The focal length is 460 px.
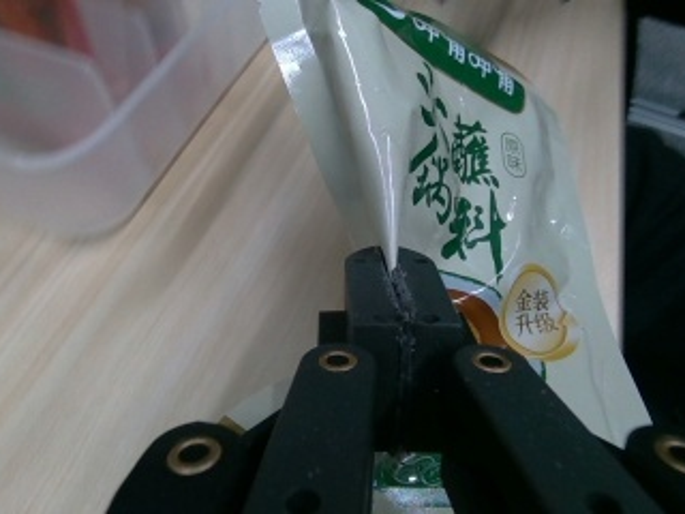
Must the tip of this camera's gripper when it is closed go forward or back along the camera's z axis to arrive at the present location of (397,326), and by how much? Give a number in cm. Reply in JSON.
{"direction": "back", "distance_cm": 3.3}

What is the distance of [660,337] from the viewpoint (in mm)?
263

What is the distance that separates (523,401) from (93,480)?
13.1cm

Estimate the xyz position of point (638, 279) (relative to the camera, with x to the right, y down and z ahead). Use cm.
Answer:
(18.2, 1.4, 28.3)

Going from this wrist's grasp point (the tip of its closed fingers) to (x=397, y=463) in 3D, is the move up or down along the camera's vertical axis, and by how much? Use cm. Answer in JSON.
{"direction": "down", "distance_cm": 3.5}

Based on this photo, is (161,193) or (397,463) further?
(161,193)

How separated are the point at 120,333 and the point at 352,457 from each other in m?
0.132

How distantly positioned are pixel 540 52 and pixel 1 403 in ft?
1.005

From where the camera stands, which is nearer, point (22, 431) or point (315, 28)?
point (315, 28)

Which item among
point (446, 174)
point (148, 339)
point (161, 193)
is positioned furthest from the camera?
point (161, 193)

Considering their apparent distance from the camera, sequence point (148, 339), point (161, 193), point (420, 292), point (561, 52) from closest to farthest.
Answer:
point (420, 292)
point (148, 339)
point (161, 193)
point (561, 52)

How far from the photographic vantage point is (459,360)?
0.073 m

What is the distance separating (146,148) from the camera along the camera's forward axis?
0.168 metres

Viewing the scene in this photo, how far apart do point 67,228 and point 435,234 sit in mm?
129

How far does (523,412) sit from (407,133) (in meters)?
0.070

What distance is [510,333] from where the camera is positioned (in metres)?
0.142

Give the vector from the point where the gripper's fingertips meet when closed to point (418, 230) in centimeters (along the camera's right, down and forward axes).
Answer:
(0.9, -1.3, 0.7)

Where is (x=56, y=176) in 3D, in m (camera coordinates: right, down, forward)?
(-0.085, -0.024, 0.136)

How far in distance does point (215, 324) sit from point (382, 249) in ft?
0.271

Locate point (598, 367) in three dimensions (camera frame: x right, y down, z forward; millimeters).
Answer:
(93, 40, 167)

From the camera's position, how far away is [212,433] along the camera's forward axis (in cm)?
6.0

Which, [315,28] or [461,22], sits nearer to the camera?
[315,28]

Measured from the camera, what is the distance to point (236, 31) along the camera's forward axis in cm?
20.8

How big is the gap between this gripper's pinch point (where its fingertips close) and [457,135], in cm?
5.1

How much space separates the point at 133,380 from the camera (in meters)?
0.152

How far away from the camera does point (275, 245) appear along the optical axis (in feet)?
0.605

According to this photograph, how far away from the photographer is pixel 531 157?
161mm
